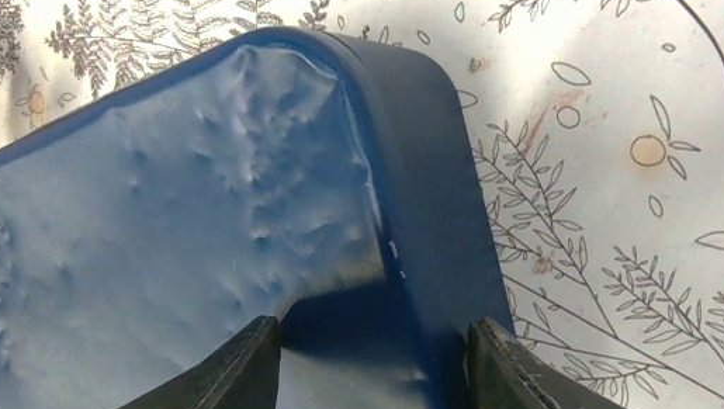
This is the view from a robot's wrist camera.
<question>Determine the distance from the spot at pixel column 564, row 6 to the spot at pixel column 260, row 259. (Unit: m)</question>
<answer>0.103 m.</answer>
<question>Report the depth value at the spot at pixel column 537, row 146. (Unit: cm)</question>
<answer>17.0 cm.</answer>
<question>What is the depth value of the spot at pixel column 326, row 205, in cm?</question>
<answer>13.1 cm.</answer>
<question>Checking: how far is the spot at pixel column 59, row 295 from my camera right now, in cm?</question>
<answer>18.1 cm.</answer>
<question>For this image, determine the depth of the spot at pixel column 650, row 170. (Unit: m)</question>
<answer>0.157 m.</answer>
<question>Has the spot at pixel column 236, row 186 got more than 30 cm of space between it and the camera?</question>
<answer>Nope.</answer>
